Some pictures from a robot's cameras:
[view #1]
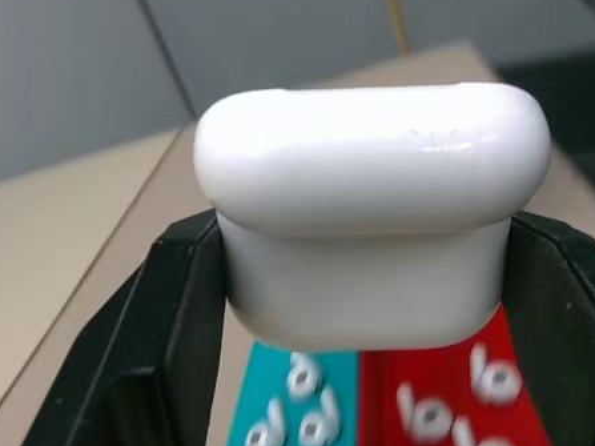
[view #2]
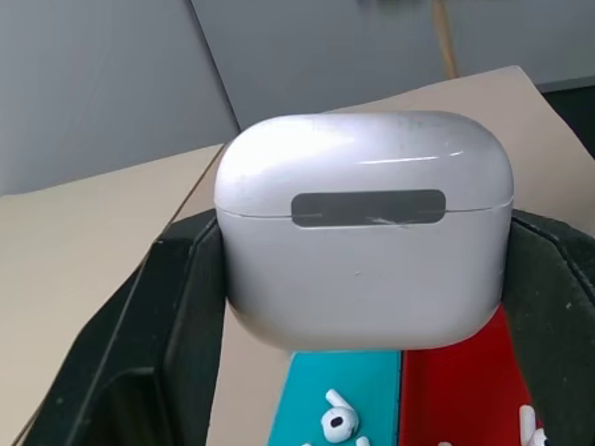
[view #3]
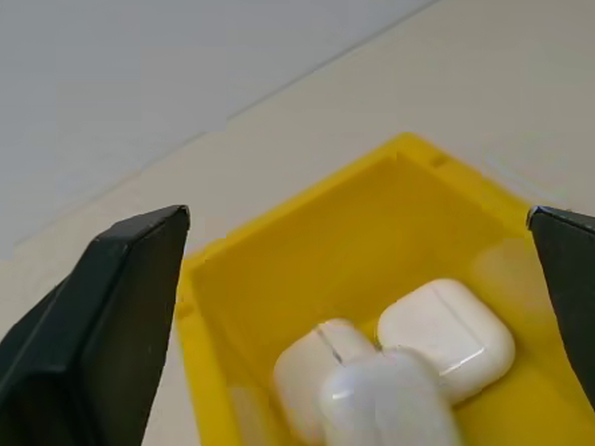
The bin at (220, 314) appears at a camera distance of 208 millimetres.
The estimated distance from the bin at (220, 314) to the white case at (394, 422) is 76 millimetres.
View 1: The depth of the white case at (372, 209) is 73 millimetres.
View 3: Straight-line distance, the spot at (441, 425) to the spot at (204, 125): 392 millimetres.
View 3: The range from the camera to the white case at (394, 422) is 179 millimetres.
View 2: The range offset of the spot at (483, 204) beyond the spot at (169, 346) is 20 millimetres.
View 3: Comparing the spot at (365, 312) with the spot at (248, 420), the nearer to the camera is the spot at (248, 420).
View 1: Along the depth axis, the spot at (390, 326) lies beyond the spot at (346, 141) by 21 millimetres.
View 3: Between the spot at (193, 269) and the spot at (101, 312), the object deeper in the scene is the spot at (193, 269).
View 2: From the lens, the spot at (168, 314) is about 65 millimetres away.
